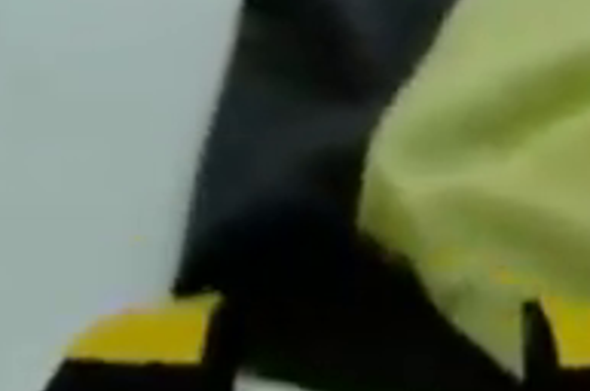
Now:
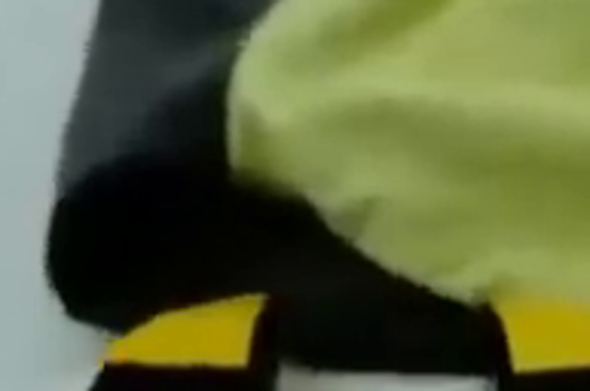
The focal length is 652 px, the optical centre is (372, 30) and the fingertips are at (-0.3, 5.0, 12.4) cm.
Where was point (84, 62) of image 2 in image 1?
[214, 105]
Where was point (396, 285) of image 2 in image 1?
[476, 357]
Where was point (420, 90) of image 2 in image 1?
[527, 193]
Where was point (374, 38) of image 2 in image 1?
[491, 138]
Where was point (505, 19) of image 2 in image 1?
out of view
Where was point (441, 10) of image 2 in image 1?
[554, 122]
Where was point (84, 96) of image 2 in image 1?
[216, 138]
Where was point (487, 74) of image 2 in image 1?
[588, 188]
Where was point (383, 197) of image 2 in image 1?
[481, 282]
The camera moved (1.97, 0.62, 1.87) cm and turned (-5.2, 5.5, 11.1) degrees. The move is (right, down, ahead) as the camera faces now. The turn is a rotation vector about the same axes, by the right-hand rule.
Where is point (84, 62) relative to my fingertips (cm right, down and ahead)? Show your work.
Same point in image 1: (214, 105)
Lens distortion: too large to triangulate
Estimated depth ~ 18.7 cm
Right of the camera ~ -8.9 cm
Down from the camera ~ 1.0 cm
From the fingertips = (right, down, depth) - fingertips = (-8.9, 1.0, 18.7) - (-0.3, 5.0, 12.4) = (-8.6, -4.0, 6.3) cm
If I closed now, would that point be between the fingertips? no
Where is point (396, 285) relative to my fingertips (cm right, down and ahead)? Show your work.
Same point in image 1: (476, 357)
Lens distortion: too large to triangulate
Estimated depth ~ 12.6 cm
Right of the camera ~ 0.5 cm
Down from the camera ~ 5.2 cm
From the fingertips = (right, down, depth) - fingertips = (0.5, 5.2, 12.6) - (-0.3, 5.0, 12.4) = (0.8, 0.2, 0.2) cm
If I closed now, would that point be between the fingertips? yes
